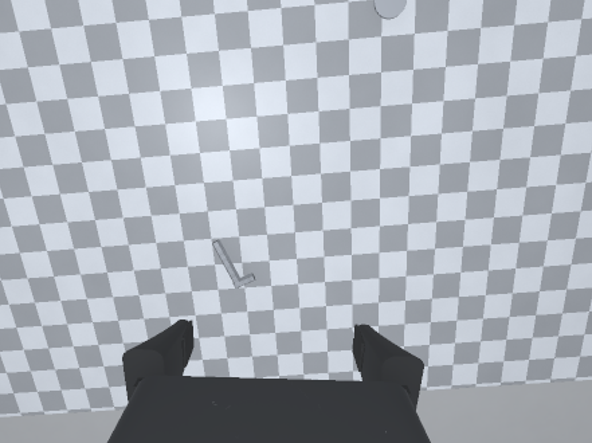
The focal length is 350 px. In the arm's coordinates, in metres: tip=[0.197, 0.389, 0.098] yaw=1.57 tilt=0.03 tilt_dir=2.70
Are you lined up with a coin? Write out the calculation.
Coin: at (389, 0)
Spot straight below the gripper: (273, 281)
Gap right in the image ≈ 0.063 m
Gap up in the image ≈ 0.178 m
Image right, in the arm's axes = (cos(yaw), sin(yaw)) = (cos(1.57), sin(1.57)) = (0.001, 1.000)
Image up, in the arm's axes = (-sin(yaw), cos(yaw)) = (-1.000, 0.001)
Move = gap right × image right + gap up × image up = 0.063 × (0.001, 1.000) + 0.178 × (-1.000, 0.001) = (-0.178, 0.063) m
Target = tip + move = (0.197, 0.389) + (-0.178, 0.063) = (0.019, 0.452) m
Length of the move = √((-0.178)² + 0.063²) = 0.189 m
Lined up (within 0.02 m)? 0.189 ≥ 0.02, so no
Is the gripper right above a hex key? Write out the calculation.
Hex key: at (231, 267)
Spot straight below the gripper: (273, 281)
Gap right in the image ≈ -0.030 m
Gap up in the image ≈ 0.013 m
Image right, in the arm's axes = (cos(yaw), sin(yaw)) = (cos(1.57), sin(1.57)) = (0.001, 1.000)
Image up, in the arm's axes = (-sin(yaw), cos(yaw)) = (-1.000, 0.001)
Move = gap right × image right + gap up × image up = -0.030 × (0.001, 1.000) + 0.013 × (-1.000, 0.001) = (-0.013, -0.030) m
Target = tip + move = (0.197, 0.389) + (-0.013, -0.030) = (0.184, 0.359) m
Length of the move = √((-0.013)² + (-0.030)²) = 0.033 m
Lined up (within 0.02 m)? 0.033 ≥ 0.02, so no
